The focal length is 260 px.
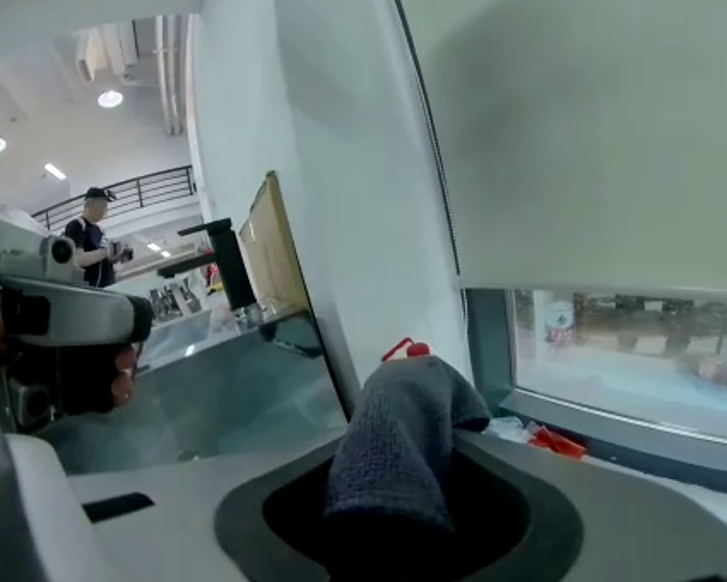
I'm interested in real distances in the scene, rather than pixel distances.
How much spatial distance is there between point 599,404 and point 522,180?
1.679 feet

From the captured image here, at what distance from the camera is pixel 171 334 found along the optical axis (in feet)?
1.396

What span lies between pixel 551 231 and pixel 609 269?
0.281 ft

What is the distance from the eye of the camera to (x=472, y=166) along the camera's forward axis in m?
0.338

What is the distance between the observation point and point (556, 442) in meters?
0.371

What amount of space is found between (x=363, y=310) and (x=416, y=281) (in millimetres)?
106

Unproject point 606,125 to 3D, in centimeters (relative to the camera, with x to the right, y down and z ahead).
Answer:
(24.8, -18.5, 17.5)

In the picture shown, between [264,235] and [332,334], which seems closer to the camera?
[332,334]

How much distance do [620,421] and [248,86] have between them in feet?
3.286

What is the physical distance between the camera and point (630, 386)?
38.6 centimetres

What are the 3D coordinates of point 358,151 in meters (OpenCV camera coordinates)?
(-0.012, -0.196, 0.344)

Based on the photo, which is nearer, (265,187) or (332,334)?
(332,334)

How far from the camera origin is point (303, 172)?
1.010 ft

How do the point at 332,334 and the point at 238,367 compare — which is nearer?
the point at 238,367

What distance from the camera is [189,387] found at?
247mm

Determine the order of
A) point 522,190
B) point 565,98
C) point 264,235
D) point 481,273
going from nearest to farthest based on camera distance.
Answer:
point 565,98
point 522,190
point 481,273
point 264,235

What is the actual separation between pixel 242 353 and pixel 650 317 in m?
0.830

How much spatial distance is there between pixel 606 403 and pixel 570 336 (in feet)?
0.839

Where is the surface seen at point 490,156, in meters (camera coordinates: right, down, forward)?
(0.169, -0.191, 0.310)

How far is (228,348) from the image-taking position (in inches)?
10.56

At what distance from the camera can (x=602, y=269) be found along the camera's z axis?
0.725 ft

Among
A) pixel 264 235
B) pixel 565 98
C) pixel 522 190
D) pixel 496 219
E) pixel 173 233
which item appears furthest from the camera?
pixel 173 233

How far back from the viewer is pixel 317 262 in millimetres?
343
